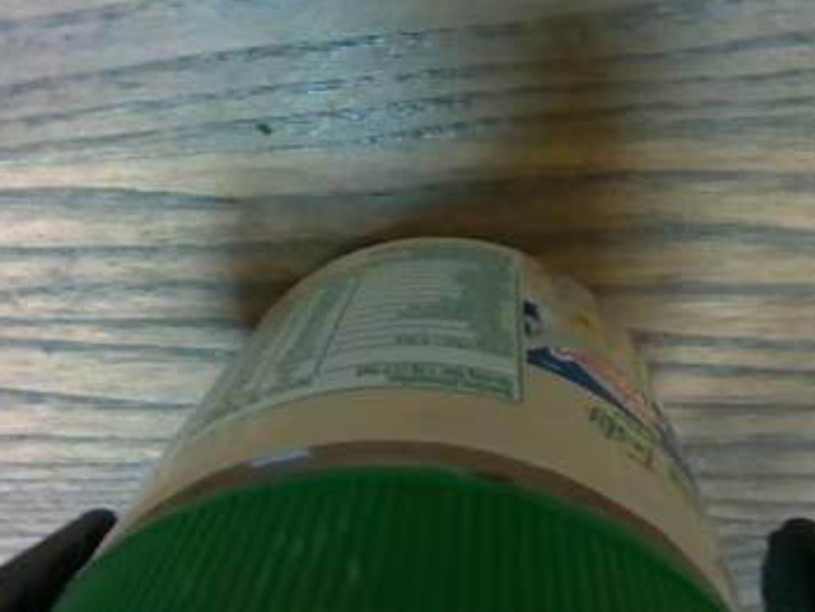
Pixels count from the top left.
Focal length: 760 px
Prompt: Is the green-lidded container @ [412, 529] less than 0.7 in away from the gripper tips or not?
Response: No.

